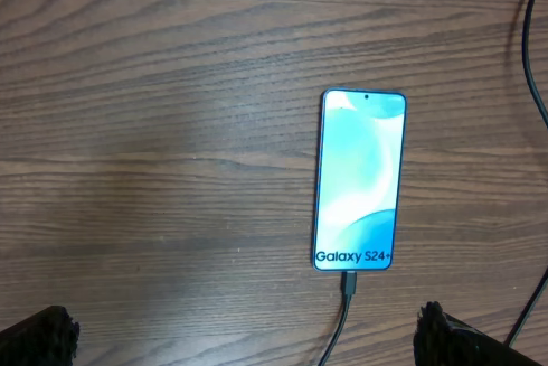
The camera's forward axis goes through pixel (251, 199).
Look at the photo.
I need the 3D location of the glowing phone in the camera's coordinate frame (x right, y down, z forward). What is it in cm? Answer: [9.5, -1.5, 31.7]
